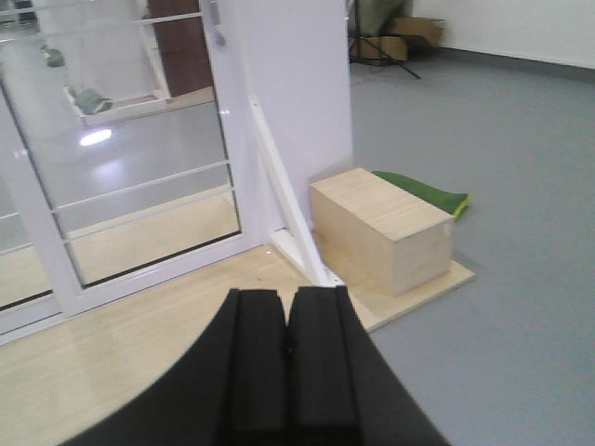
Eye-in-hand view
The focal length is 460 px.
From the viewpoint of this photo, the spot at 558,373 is 115 cm away.
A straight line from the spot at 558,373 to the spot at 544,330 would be 15 cm long.
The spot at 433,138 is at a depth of 256 cm.
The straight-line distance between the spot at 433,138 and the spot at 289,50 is 132 cm.
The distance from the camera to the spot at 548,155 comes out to 223 cm.
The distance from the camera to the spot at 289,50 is 153 cm.
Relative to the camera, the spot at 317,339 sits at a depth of 10 cm.
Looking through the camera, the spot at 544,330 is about 128 cm away.
